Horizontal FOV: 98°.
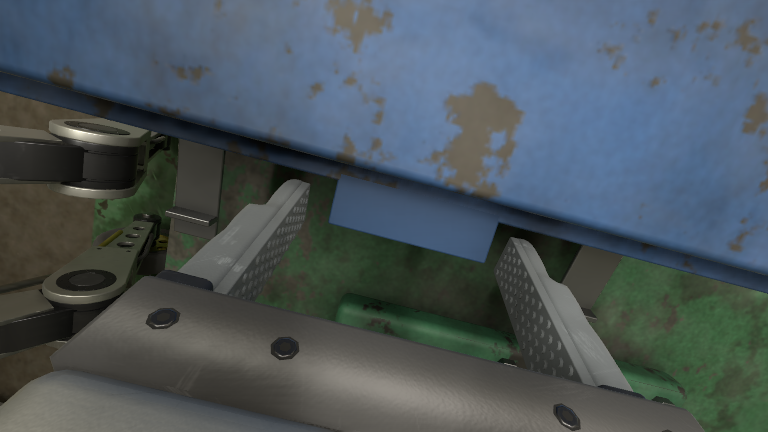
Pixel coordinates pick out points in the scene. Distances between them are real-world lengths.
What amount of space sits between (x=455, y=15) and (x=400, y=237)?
83mm

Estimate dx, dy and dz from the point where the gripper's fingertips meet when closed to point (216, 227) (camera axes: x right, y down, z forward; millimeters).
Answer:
(-112, 1, 52)

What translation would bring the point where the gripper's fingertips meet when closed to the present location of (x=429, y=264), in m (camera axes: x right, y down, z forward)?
(0.029, 0.036, 0.137)

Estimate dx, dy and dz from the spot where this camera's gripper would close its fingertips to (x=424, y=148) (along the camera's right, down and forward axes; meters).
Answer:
(0.004, -0.029, -0.036)

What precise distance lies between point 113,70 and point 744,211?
224 millimetres

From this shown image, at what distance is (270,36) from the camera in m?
0.110

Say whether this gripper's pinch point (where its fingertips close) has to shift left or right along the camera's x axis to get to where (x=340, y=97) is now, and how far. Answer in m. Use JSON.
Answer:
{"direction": "left", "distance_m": 0.025}

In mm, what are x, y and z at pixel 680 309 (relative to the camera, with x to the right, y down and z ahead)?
(260, 82, 295)

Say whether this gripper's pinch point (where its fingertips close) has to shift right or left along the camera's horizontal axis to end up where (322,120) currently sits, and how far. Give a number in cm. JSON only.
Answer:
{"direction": "left", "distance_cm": 3.1}

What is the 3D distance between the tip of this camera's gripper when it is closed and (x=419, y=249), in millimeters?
138

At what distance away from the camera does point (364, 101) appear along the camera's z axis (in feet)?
0.372

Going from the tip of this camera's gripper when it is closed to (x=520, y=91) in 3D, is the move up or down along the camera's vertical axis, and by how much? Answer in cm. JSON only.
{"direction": "up", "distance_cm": 4.7}

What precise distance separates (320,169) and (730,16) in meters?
0.146

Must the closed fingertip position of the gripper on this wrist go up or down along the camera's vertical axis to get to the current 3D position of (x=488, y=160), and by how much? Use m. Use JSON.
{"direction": "up", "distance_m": 0.025}

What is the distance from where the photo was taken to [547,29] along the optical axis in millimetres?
108

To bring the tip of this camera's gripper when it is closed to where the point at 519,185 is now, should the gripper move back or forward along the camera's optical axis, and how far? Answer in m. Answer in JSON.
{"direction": "back", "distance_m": 0.034}

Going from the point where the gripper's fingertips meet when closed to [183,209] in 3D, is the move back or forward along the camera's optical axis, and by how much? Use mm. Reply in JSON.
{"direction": "forward", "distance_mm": 47}

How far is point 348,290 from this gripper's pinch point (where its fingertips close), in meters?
0.161

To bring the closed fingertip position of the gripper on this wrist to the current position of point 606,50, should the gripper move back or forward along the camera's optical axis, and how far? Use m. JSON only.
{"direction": "back", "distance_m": 0.043}

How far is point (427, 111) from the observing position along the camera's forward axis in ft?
0.373
